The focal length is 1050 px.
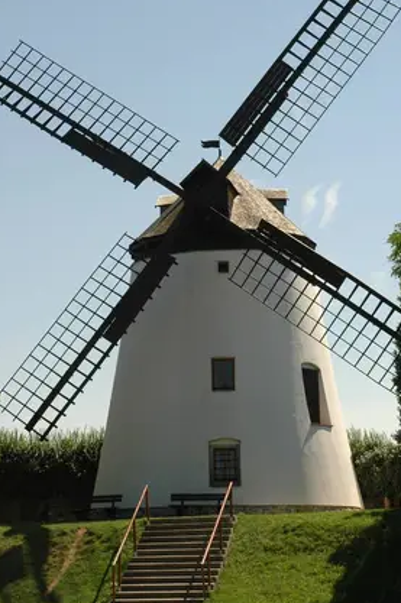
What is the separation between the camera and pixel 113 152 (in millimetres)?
31071

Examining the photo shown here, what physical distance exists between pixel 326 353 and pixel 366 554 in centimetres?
948

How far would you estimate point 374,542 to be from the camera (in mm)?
25402

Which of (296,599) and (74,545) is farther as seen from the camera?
(74,545)

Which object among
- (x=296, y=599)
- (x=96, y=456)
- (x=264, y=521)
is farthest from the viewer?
(x=96, y=456)

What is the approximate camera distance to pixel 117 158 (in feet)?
102

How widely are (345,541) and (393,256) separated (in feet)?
23.9

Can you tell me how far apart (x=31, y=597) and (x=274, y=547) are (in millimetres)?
5963

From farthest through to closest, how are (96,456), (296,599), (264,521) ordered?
1. (96,456)
2. (264,521)
3. (296,599)

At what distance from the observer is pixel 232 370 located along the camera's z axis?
3169cm

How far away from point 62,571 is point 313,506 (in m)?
7.83

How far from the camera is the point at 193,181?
31464 mm

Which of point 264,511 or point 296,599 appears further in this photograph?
point 264,511

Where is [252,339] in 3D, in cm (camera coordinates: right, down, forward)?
(156, 113, 3163)

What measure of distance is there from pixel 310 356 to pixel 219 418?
3.70 meters

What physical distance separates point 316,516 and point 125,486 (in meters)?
6.28

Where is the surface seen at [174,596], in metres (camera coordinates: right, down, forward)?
(-0.59, 6.65, 24.04)

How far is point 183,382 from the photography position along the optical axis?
103ft

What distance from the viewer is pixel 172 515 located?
30.0 meters

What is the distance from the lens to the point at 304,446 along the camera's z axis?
31.1m

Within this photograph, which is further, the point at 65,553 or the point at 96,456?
the point at 96,456

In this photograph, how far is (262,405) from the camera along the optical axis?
31.1 meters

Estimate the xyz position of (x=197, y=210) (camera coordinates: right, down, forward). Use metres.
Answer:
(-0.09, -2.74, 31.50)
